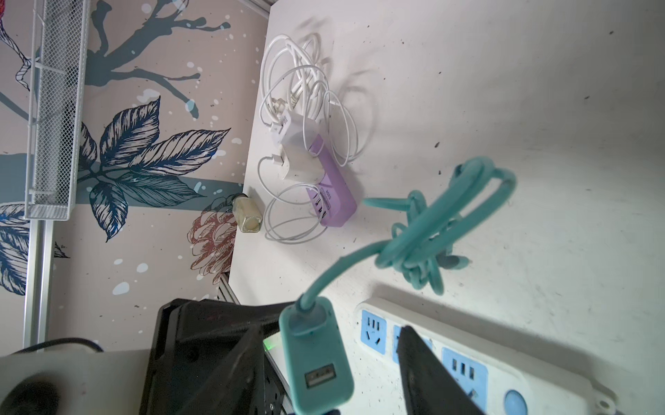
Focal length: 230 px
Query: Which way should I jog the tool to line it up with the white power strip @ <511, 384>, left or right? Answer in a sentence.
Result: The answer is right.
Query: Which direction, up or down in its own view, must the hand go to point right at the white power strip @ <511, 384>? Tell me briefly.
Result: Down, as the camera sees it.
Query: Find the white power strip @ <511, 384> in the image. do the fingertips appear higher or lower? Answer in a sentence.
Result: In the image, the fingertips appear higher than the white power strip @ <511, 384>.
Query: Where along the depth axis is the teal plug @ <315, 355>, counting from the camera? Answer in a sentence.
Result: The depth is 97mm.
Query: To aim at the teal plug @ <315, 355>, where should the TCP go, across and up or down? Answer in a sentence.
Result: Shift 7mm left and 8mm down.
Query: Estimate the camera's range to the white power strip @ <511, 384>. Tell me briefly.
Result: Roughly 165mm from the viewpoint.
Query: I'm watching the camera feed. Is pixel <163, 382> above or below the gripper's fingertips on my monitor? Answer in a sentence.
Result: In the shot, pixel <163, 382> is below the gripper's fingertips.
